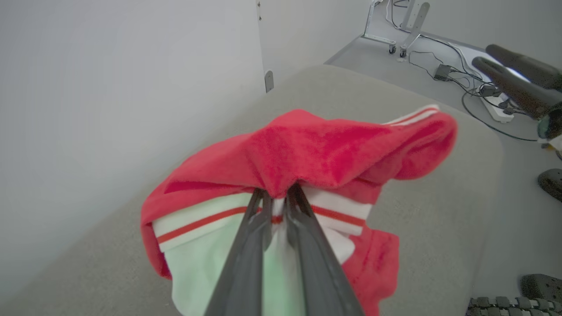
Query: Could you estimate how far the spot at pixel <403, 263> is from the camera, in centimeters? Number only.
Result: 29.3
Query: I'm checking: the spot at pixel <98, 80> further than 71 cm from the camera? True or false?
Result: false
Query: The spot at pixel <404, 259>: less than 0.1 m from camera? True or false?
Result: false
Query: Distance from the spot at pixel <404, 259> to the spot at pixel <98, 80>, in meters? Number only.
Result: 0.555
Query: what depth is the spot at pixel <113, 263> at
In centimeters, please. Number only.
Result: 31.6
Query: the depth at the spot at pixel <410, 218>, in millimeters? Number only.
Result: 333
